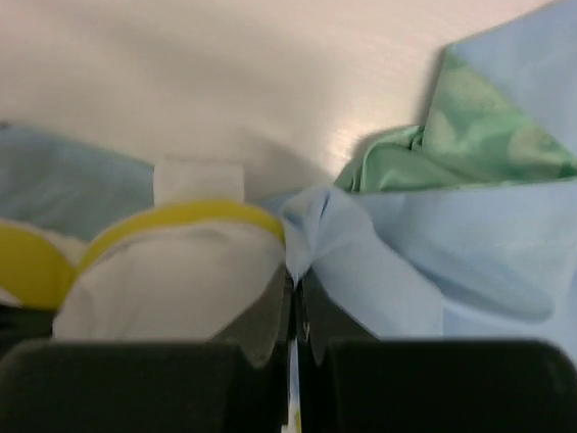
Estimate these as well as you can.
What's the as-the-crow-flies distance from the point at (427, 43) to the point at (244, 111)? Answer in millimetres. A rough figure will do. Return JSON. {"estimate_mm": 118}
Looking at this photo, what's the depth of the point at (121, 33)? Answer in millimetres. A rough figure will do. Return JSON. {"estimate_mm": 237}
Camera distance of the point at (441, 247)? Answer in millimetres. A rough figure will do. Return JSON. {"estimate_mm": 237}
What depth would a depth sensor at the camera report for the point at (474, 364)? Answer in millimetres. A rough figure will do. Return JSON. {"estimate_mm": 33}
